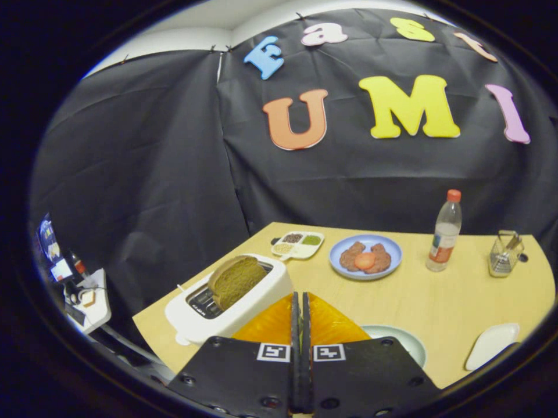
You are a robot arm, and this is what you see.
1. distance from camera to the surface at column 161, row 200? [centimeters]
76.7 cm
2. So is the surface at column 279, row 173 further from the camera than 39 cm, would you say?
Yes
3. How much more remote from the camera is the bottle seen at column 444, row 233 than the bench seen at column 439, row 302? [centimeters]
5.7 cm
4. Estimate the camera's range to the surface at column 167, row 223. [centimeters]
79.3 cm
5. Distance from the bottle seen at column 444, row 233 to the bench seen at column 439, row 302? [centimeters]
18.6 cm
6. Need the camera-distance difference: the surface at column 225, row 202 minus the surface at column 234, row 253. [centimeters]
32.6 cm
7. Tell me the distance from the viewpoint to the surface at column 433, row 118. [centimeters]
41.8 cm
